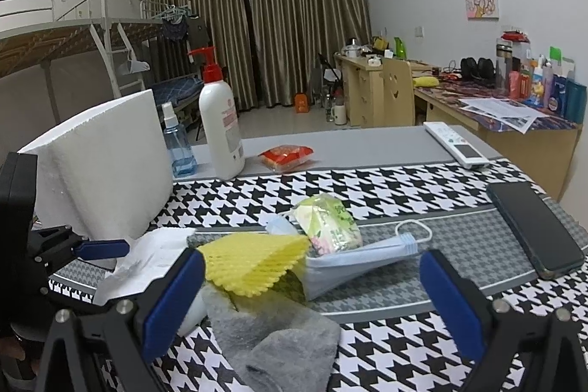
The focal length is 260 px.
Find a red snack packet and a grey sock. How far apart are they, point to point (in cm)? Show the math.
Red snack packet: at (284, 157), depth ≈ 38.0 cm
Grey sock: at (281, 347), depth ≈ 14.5 cm
Gap across the image ≈ 14.2 cm
Depth gap = 38.0 - 14.5 = 23.5 cm
Total distance = sqrt(gap across the image^2 + depth gap^2) = sqrt(14.2^2 + 23.5^2) = 27.5 cm
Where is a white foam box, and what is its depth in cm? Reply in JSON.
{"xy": [104, 167], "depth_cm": 21.1}
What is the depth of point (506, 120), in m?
0.535
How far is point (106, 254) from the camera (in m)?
0.182
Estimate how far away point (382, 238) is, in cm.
25.0
